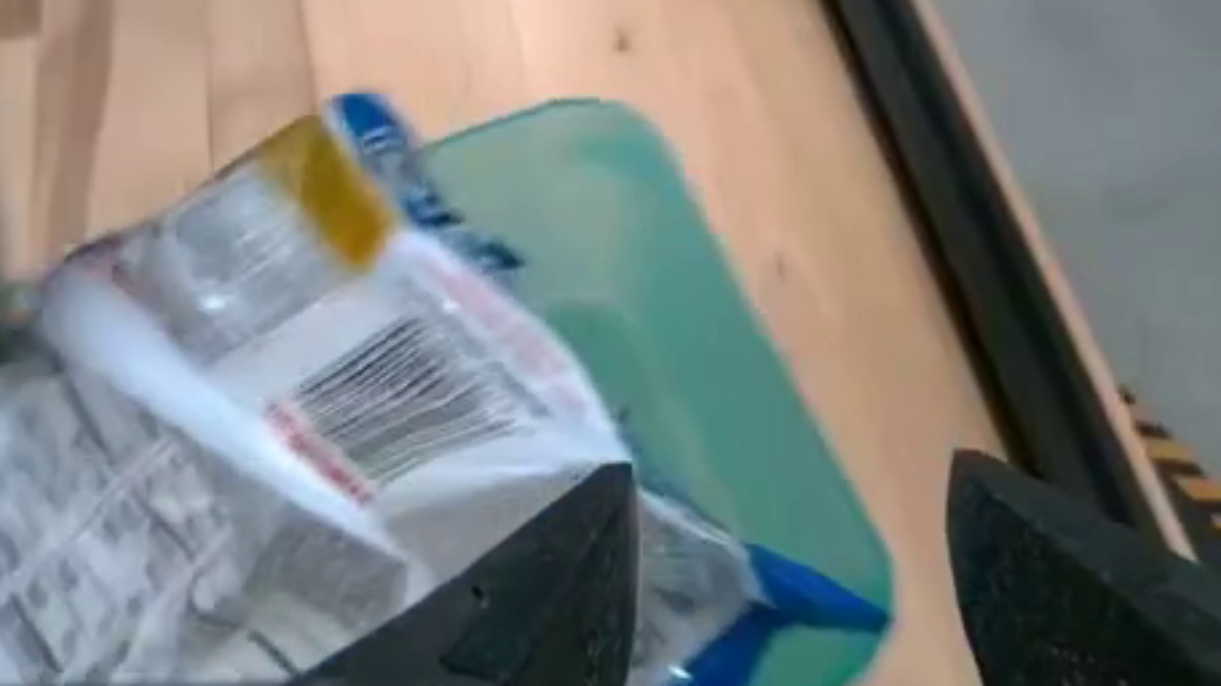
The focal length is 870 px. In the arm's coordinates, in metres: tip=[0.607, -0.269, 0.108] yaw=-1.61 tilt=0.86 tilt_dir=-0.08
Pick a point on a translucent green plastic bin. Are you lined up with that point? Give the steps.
Translucent green plastic bin: pixel (560, 175)
Going straight down, the gripper lands at: (734, 655)
Gap right in the picture ≈ -0.050 m
Gap up in the picture ≈ 0.131 m
Picture right, in the arm's axes = (cos(yaw), sin(yaw)) = (cos(-1.61), sin(-1.61)) = (-0.039, -0.999)
Picture up, in the arm's axes = (-sin(yaw), cos(yaw)) = (0.999, -0.039)
Move = gap right × picture right + gap up × picture up = -0.050 × (-0.039, -0.999) + 0.131 × (0.999, -0.039) = (0.133, 0.045) m
Goal = tip + move = (0.607, -0.269) + (0.133, 0.045) = (0.740, -0.224) m
Distance to move = √(0.133² + 0.045²) = 0.140 m
Lined up (within 0.02 m)? 0.140 ≥ 0.02, so no
